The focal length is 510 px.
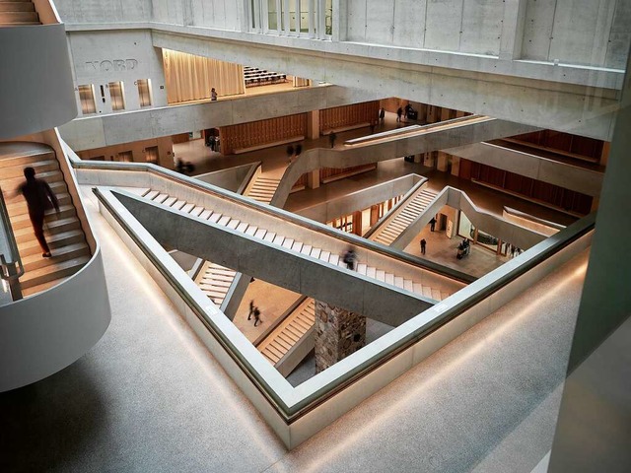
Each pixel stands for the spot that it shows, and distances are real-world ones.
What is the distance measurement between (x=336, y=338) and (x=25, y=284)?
33.3 feet

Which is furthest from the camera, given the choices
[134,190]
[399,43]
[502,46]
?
[134,190]

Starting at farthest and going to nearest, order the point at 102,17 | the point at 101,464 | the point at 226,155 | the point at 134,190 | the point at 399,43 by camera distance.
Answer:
the point at 226,155, the point at 102,17, the point at 134,190, the point at 399,43, the point at 101,464

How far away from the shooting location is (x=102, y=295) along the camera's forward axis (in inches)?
217

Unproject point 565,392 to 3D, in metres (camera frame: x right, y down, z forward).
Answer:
(0.69, 0.43, 1.40)

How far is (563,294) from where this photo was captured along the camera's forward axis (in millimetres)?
7430

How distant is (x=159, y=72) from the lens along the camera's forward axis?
1914 cm

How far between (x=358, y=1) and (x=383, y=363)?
24.3 ft

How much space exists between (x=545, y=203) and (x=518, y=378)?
15299mm

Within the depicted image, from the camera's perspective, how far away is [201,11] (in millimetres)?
15414

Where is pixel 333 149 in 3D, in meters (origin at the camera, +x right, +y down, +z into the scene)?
(0.78, -3.73, 21.67)

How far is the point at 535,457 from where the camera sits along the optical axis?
341 centimetres

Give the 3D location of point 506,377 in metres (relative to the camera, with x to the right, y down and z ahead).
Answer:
(2.19, 1.62, 5.82)

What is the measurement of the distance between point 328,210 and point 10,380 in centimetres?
1874

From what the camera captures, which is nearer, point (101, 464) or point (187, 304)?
point (101, 464)

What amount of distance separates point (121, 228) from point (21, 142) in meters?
3.03

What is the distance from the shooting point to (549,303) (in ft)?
23.7

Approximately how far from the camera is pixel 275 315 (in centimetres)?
1847

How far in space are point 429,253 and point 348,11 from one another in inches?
565

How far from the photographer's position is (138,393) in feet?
19.1

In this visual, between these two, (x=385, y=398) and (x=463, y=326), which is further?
(x=463, y=326)

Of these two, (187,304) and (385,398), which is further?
(187,304)

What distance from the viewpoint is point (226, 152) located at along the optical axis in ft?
74.9
